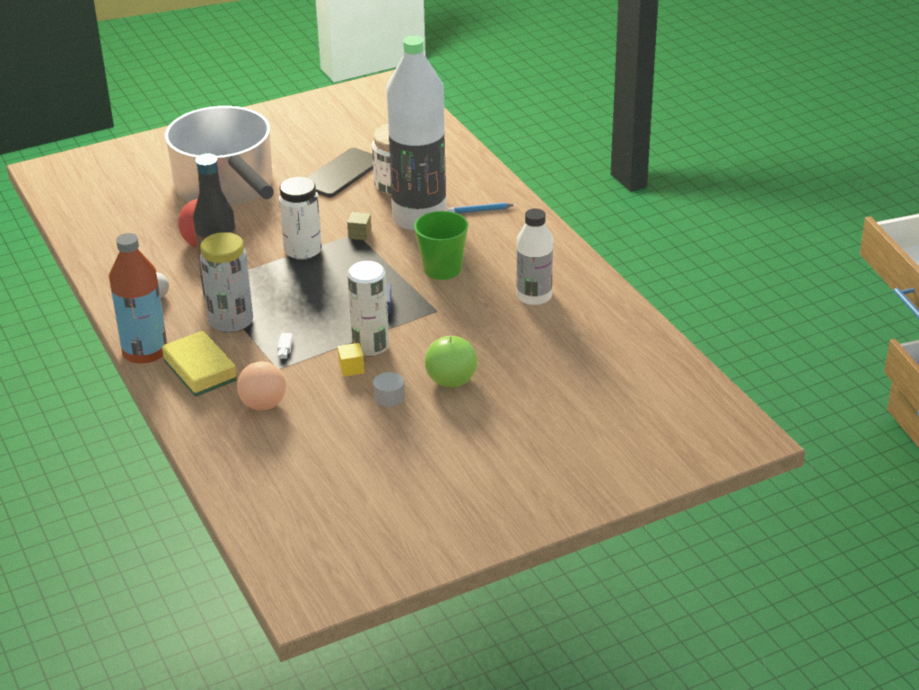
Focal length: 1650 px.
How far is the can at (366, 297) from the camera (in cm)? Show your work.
Actual size ≈ 13.9 cm
Edges: (365, 261), (370, 355)
Size in pixels = √((370 - 365)² + (355 - 261)²) = 94 px
Distance from the camera = focal length × actual size / size in pixels = 1650 × 13.9 / 94 = 244.0 cm
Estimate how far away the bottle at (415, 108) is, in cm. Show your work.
Actual size ≈ 29.1 cm
Edges: (412, 36), (420, 215)
Size in pixels = √((420 - 412)² + (215 - 36)²) = 179 px
Distance from the camera = focal length × actual size / size in pixels = 1650 × 29.1 / 179 = 268.2 cm
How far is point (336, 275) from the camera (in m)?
2.538
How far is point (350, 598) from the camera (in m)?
1.986
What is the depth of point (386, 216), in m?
2.674
